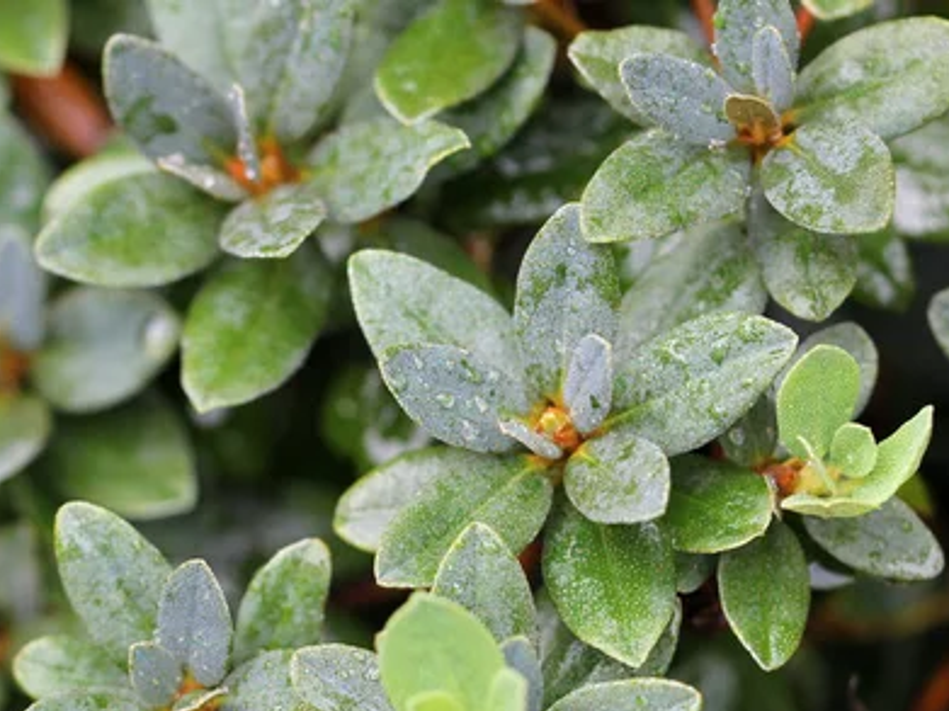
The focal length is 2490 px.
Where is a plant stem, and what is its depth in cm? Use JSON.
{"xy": [64, 110], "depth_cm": 33.1}
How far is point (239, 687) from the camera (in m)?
0.26
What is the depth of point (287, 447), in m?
0.33
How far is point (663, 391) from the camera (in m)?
0.25
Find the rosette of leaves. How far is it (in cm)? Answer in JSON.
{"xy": [549, 425], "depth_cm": 25.1}
